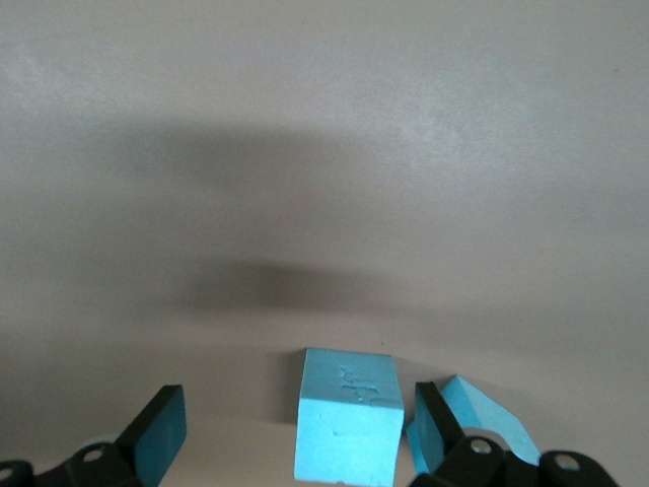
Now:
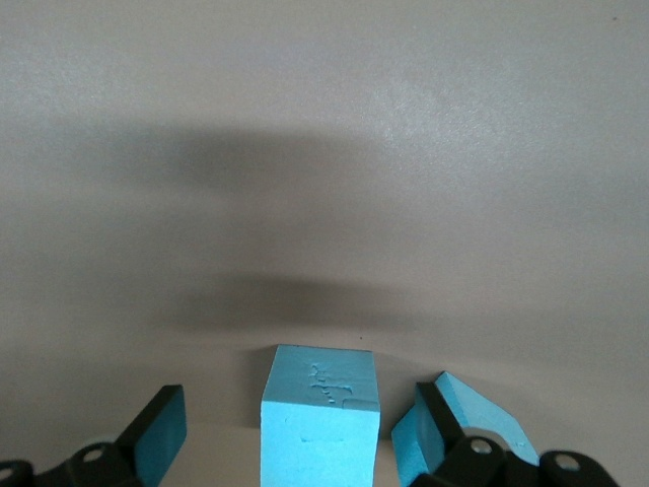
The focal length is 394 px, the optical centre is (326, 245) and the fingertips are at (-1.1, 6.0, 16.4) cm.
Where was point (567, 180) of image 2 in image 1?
[566, 187]
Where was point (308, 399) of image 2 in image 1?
[340, 397]
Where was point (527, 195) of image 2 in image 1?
[527, 198]
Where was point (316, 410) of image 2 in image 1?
[347, 407]
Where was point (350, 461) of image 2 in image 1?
[375, 453]
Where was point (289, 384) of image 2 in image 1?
[322, 383]
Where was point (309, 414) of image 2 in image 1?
[341, 410]
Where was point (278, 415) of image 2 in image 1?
[313, 411]
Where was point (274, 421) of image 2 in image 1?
[310, 416]
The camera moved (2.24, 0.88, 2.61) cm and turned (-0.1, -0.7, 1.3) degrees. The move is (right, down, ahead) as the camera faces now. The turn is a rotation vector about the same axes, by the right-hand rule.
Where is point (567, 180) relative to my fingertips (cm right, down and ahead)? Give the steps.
Same point in image 1: (566, 187)
Lens distortion: small
Without the rotation = (566, 187) rotated by (0.1, 0.7, -1.3) degrees = (571, 180)
Shift in x = 571 − 567 = 4 px, too small to triangulate
Depth ≈ 21.8 cm
Right of the camera ≈ 13.5 cm
Down from the camera ≈ -3.6 cm
From the fingertips = (right, down, depth) − fingertips = (13.5, -3.6, 21.8) − (-1.1, 6.0, 16.4) = (14.6, -9.6, 5.4) cm
If I closed now, would that point be between the fingertips? no
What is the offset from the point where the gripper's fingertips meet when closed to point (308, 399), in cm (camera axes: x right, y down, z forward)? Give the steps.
Same point in image 1: (340, 397)
Lens distortion: small
Without the rotation = (340, 397) rotated by (0.1, 0.7, -1.3) degrees = (348, 396)
Shift in x = 348 − 308 = 40 px
Pixels from centre = 348 − 326 = 22 px
Depth = (focal length × move right − pixels from centre × move ahead) ÷ shift = (394 × 2.24 − 22 × 2.61) ÷ 40 = (882.56 − 57.42) ÷ 40 = 825.14 ÷ 40 = 20.6 cm
Right of the camera = (x − centre x) × depth ÷ focal length = (308 − 326) × 20.6 ÷ 394 = -0.9 cm
Down from the camera = (y − centre y) × depth ÷ focal length = (399 − 245) × 20.6 ÷ 394 = 8.1 cm
From the fingertips = (right, down, depth) − fingertips = (-0.9, 8.1, 20.6) − (-1.1, 6.0, 16.4) = (0.2, 2.1, 4.2) cm
If I closed now, would that point be between the fingertips? no
